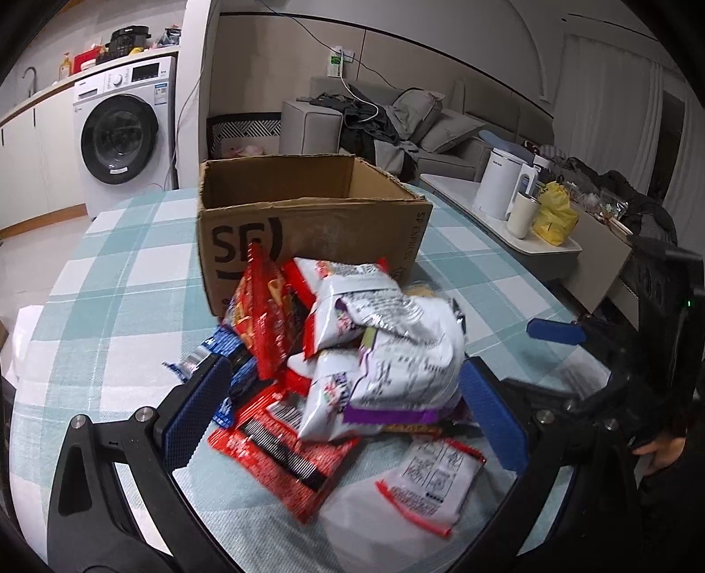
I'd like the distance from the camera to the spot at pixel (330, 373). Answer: About 147 mm.
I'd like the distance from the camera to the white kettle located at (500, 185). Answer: About 761 mm.
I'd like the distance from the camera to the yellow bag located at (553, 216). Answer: About 744 mm.
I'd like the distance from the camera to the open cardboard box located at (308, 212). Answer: About 193 mm.
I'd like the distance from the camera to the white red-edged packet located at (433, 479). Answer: About 141 mm.
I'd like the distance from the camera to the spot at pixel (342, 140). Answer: About 1195 mm.
